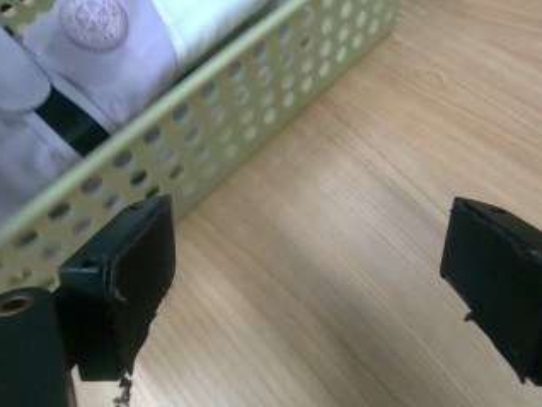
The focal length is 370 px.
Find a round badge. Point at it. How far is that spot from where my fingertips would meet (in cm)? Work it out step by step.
Where the fingertips would meet: pixel (301, 223), depth ≈ 11.2 cm
Round badge: pixel (92, 17), depth ≈ 17.8 cm
Forward = object depth - fingertip depth = 17.8 - 11.2 = 6.6 cm
Right of the fingertips ≈ -9.6 cm
Down from the fingertips ≈ -9.6 cm
Distance = sqrt(forward^2 + right^2 + down^2) = sqrt(6.6^2 + (-9.6)^2 + (-9.6)^2) = 15.1 cm
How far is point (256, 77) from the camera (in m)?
0.170
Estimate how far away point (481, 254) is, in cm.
8.2
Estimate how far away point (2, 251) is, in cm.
12.5
